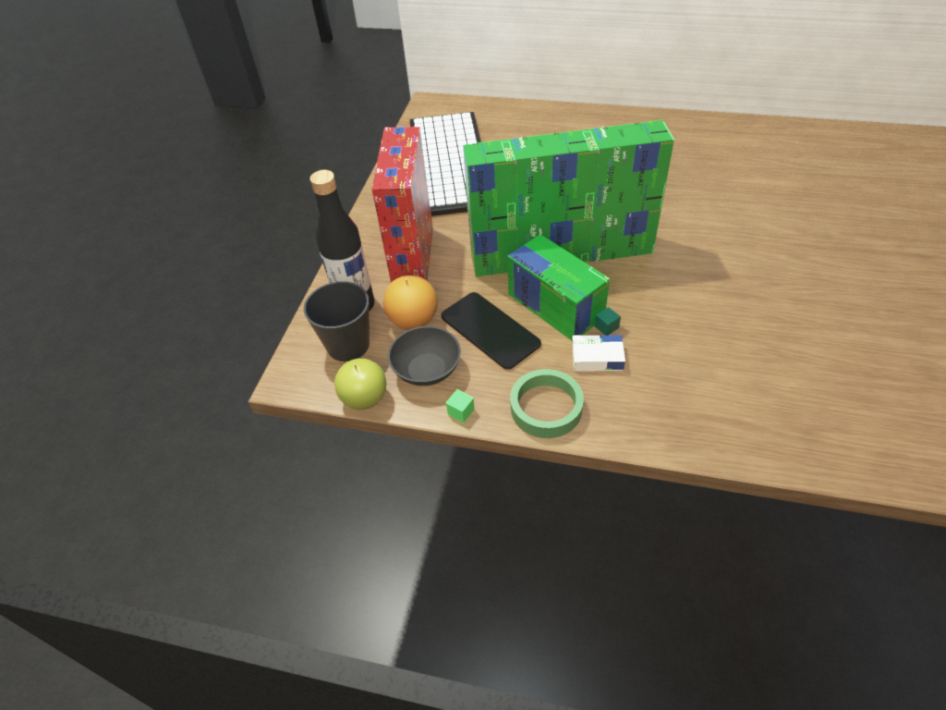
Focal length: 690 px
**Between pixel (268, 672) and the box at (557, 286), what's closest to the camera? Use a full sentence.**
Of the two, pixel (268, 672) and the box at (557, 286), the one nearest the camera is pixel (268, 672).

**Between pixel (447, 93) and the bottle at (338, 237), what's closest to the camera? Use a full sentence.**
Of the two, pixel (447, 93) and the bottle at (338, 237), the one nearest the camera is the bottle at (338, 237).

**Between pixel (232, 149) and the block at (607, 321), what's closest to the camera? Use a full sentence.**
Of the two, pixel (232, 149) and the block at (607, 321), the one nearest the camera is the block at (607, 321).

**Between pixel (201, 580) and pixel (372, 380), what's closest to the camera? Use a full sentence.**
Of the two, pixel (201, 580) and pixel (372, 380), the one nearest the camera is pixel (372, 380).

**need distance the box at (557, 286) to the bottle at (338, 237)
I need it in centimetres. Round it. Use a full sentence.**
As the crow flies, the box at (557, 286) to the bottle at (338, 237) is 31 cm.

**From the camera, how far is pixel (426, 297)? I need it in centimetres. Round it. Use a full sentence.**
The distance from the camera to pixel (426, 297) comes out to 97 cm.

